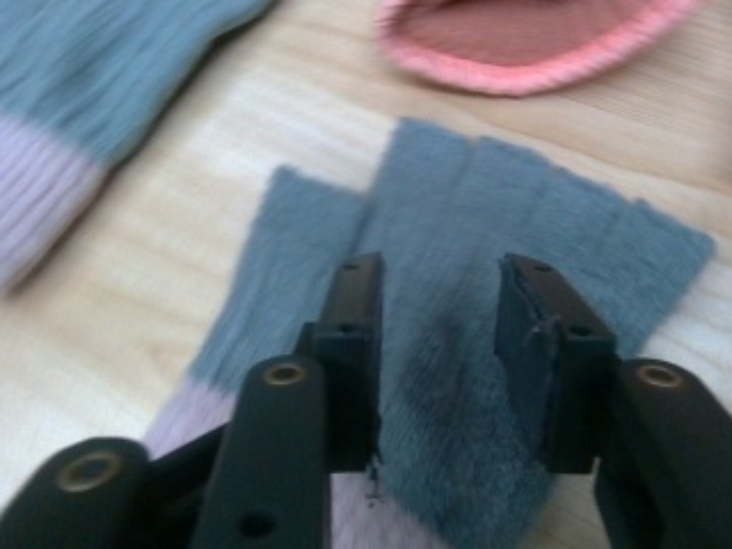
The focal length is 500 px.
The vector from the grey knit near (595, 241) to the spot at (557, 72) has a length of 6.2 cm.
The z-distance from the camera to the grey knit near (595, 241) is 12.4 cm.
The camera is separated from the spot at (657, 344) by 12.3 cm.
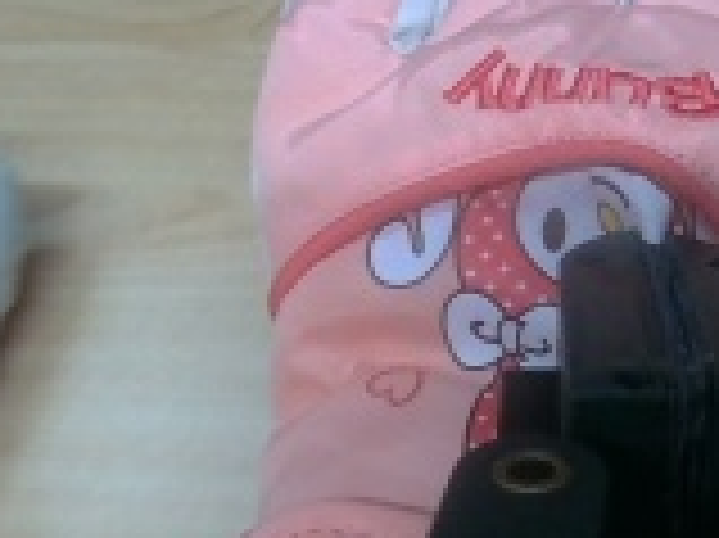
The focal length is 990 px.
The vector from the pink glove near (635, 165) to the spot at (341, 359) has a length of 5.3 cm.
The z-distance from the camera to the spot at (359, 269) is 15.5 cm.
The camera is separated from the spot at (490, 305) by 14.3 cm.
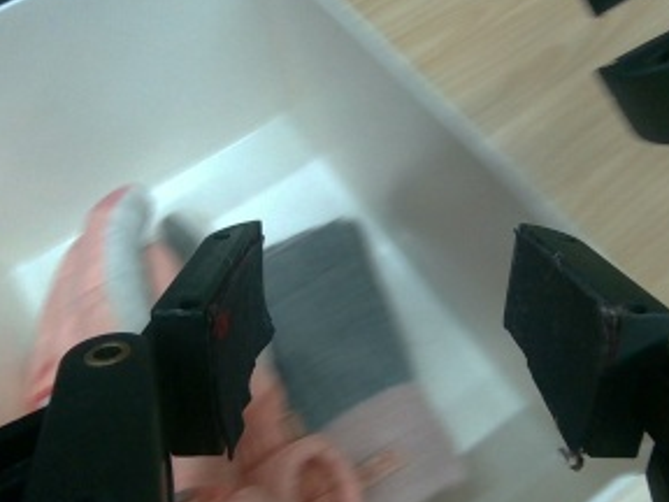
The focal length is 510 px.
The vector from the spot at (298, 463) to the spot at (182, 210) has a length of 19.6 cm.
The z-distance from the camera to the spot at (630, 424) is 7.4 cm.
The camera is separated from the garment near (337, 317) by 26.6 cm.
